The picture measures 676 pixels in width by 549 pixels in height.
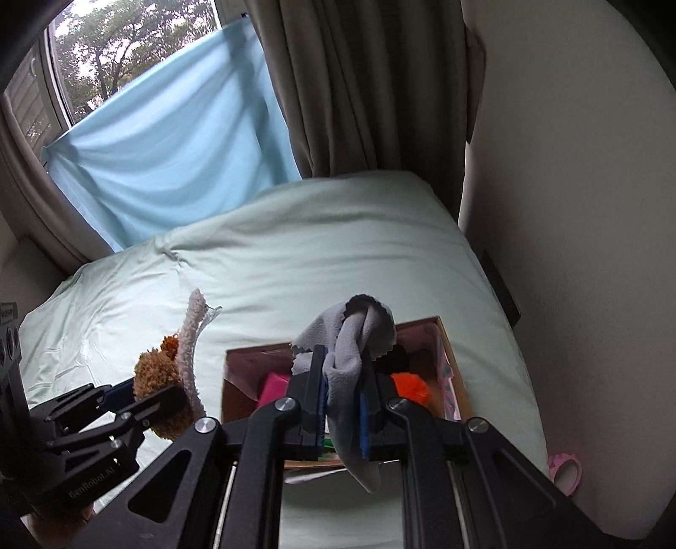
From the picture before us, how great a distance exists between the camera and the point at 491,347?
37.0 cm

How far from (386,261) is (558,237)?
15.11 inches

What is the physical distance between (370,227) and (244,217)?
0.341 meters

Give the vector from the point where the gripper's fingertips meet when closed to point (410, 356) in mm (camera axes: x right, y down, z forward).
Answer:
(112, 71, 263)

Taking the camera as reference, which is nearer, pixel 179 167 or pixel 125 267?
pixel 125 267

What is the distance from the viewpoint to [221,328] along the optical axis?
50.6 cm

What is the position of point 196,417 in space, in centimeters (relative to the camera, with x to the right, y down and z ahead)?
(-9.6, 8.7, 14.0)

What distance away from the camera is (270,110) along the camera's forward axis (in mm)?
722

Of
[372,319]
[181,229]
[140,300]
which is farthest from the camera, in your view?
[181,229]

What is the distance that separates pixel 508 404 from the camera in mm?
307

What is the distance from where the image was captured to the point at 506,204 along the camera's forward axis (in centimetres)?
54.3

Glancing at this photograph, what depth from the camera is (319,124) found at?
59.2cm

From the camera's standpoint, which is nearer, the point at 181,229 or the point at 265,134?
the point at 181,229

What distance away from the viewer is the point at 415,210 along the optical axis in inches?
23.16

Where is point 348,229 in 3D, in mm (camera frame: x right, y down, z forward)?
(24, -141, 600)

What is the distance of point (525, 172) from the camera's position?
42.9 centimetres

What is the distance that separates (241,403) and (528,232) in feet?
2.234

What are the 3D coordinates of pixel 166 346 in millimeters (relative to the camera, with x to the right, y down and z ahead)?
(-129, 43, 160)

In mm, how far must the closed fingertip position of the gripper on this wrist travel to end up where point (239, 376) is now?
297

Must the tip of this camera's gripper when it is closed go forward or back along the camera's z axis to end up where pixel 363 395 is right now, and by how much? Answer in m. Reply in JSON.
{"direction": "back", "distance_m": 0.047}

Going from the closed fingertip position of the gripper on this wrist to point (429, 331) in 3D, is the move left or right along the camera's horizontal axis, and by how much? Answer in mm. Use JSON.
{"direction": "right", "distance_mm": 126}

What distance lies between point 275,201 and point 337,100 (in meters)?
0.328

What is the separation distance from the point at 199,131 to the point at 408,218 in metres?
0.806

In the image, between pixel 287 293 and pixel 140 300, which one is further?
pixel 140 300

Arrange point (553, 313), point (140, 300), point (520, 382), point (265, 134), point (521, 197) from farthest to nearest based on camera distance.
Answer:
point (265, 134)
point (140, 300)
point (521, 197)
point (553, 313)
point (520, 382)

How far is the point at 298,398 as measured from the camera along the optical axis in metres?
0.079

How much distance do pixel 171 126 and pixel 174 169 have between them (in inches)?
7.64
